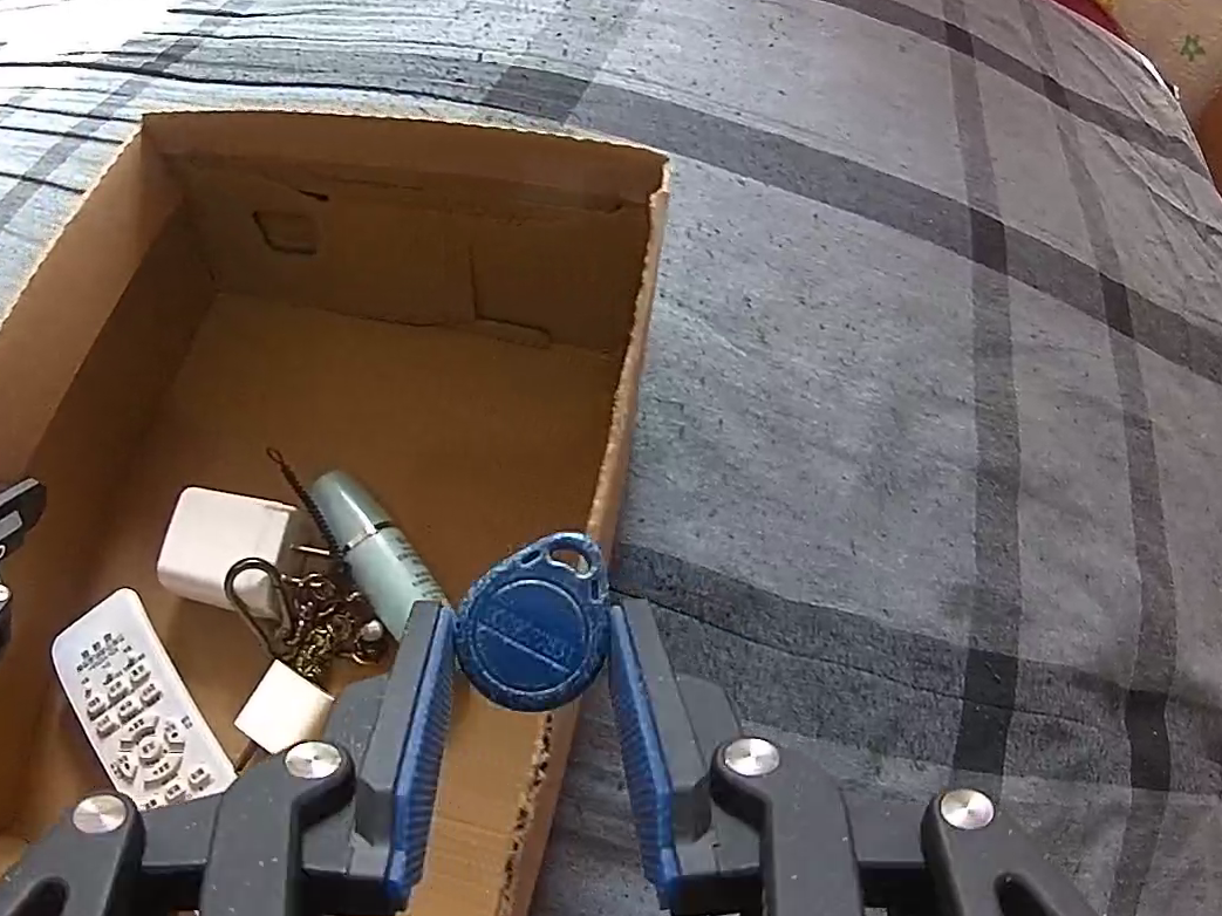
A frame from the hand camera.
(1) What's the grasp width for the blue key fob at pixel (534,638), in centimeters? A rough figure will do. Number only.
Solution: 3
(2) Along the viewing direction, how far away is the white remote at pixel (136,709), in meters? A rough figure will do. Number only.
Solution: 0.22
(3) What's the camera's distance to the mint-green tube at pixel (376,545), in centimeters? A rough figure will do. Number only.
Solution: 25
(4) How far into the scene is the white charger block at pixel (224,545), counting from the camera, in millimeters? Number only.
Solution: 247
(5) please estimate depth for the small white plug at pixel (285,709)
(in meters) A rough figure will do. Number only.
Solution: 0.22
